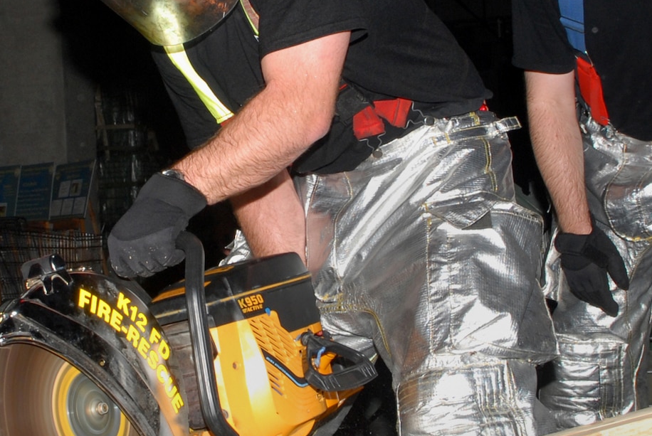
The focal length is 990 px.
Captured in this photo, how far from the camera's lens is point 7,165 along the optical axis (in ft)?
25.0

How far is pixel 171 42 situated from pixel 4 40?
230 inches

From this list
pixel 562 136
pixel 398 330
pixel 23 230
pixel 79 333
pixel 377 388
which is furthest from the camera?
pixel 23 230

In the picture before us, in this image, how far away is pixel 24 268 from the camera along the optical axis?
1.98 metres

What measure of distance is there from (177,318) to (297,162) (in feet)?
2.04

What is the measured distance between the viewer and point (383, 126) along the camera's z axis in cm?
229

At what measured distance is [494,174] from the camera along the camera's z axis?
225 centimetres

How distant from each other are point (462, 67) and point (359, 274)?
0.55 meters

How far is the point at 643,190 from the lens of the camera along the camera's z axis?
9.42 feet

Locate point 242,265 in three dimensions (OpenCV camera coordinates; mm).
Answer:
(-173, 97, 2056)

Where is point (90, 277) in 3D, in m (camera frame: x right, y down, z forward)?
(-0.43, 0.11, 1.83)

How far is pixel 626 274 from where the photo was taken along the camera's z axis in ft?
9.59

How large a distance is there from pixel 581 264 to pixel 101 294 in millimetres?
1567

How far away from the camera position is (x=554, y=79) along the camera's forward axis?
2842mm

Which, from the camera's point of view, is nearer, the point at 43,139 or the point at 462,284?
the point at 462,284

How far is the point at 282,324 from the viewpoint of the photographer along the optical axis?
203 cm

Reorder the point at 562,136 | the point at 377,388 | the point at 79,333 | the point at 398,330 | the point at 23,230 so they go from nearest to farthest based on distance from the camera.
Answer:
the point at 79,333, the point at 398,330, the point at 562,136, the point at 377,388, the point at 23,230

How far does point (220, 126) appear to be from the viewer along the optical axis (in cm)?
235

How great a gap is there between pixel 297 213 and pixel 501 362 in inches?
27.7

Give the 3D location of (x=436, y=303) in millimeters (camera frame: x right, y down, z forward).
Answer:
(229, 175, 2077)

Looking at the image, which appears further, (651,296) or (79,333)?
(651,296)

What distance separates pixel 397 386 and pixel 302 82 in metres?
0.67
